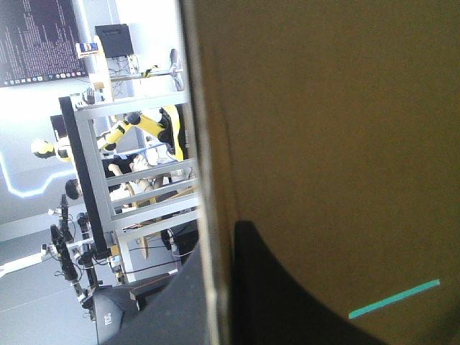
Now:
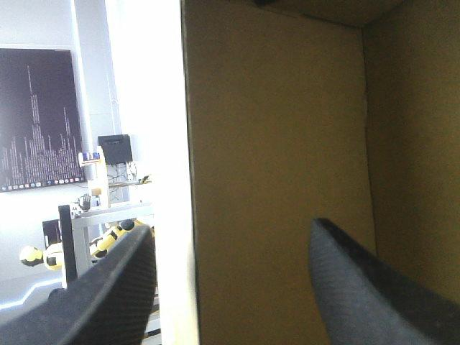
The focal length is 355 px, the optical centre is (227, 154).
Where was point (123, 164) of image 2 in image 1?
[125, 58]
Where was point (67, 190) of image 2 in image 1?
[70, 84]
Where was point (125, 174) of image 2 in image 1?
[127, 68]
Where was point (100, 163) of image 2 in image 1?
[100, 55]
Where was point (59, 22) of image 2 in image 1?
out of view
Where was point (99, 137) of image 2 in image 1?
[96, 27]
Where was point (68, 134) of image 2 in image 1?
[63, 23]
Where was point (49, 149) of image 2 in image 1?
[45, 40]
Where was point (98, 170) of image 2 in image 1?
[99, 63]
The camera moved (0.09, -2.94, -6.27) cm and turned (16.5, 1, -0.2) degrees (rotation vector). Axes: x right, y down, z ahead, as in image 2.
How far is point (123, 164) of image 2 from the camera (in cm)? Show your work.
Match in image 1: (125, 58)
Lens distortion: small
With the camera's turn undone = (125, 58) rotated by (-16.5, -1, 0.2) degrees = (122, 162)
Parallax in y = 162 - 164 = -2 px, too small to triangulate
Estimated depth ≈ 487.5 cm
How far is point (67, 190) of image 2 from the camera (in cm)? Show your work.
Match in image 1: (70, 84)
Lens distortion: small
With the camera's turn undone = (70, 84) rotated by (-16.5, -1, 0.2) degrees = (65, 187)
Parallax in y = 187 - 190 = -3 px, too small to triangulate
Estimated depth ≈ 439.5 cm
